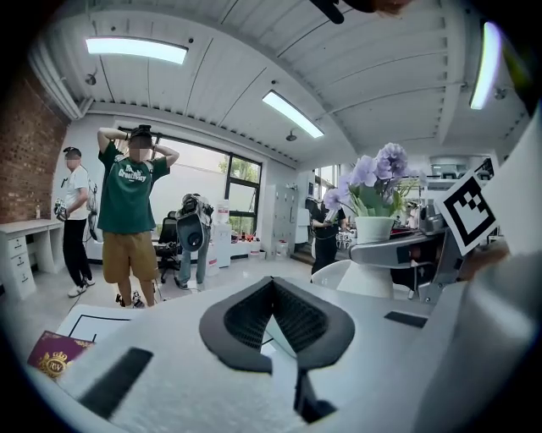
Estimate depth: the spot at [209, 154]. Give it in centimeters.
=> It's 255.5 centimeters away.
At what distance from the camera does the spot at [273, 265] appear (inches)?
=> Maybe 101.8 inches.
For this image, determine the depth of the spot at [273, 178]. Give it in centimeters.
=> It's about 334.9 centimeters away.
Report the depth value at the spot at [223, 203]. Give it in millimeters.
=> Approximately 2231 millimeters.
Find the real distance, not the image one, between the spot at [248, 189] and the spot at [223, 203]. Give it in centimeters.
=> I get 113.8 centimeters.
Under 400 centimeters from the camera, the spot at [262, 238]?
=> Yep.
